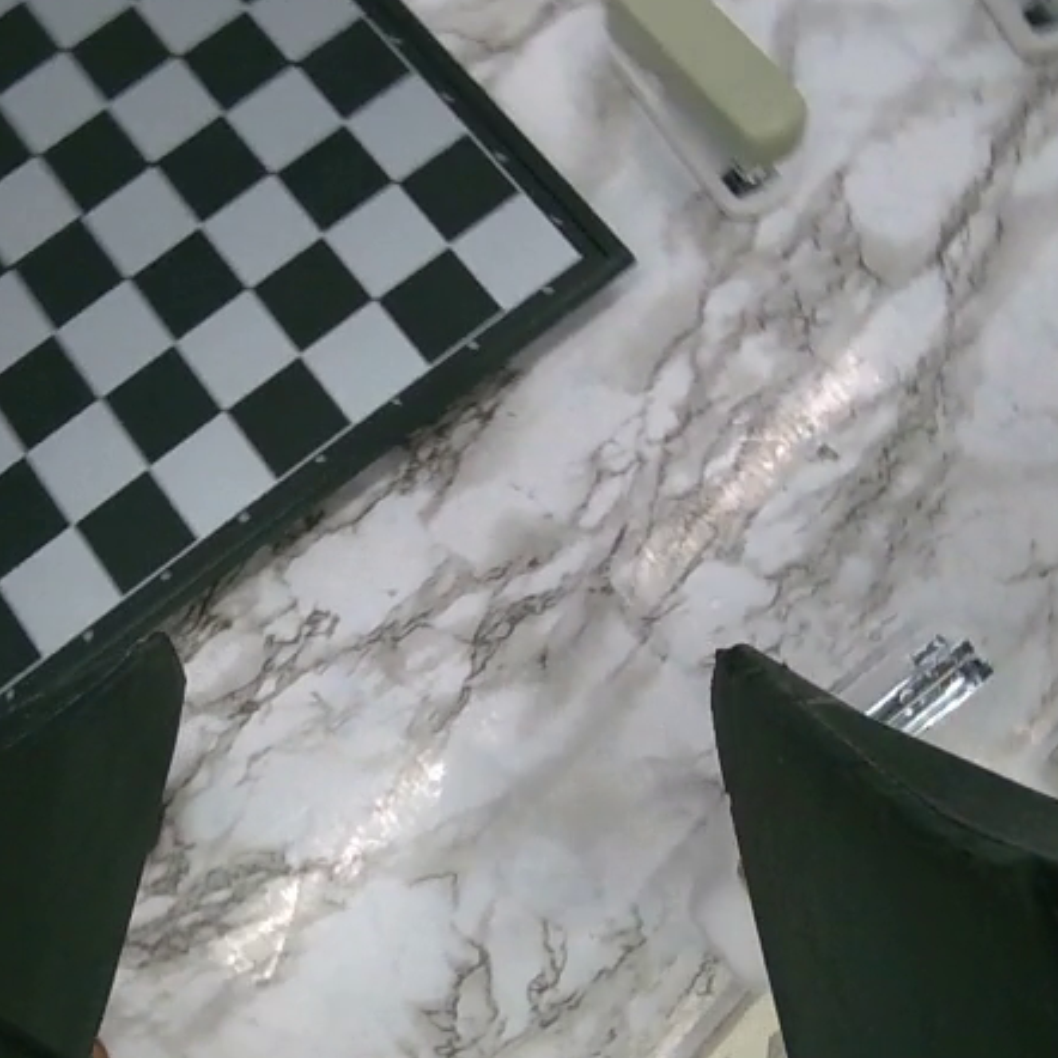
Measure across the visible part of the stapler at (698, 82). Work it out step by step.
Actual span ~ 5.0 cm
Edges: (652, 121), (748, 42)
Apparent span = sqrt((748 - 652)**2 + (121 - 42)**2) = 124 px
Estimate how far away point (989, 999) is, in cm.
6.9
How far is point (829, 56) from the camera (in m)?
0.386
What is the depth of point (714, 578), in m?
0.347
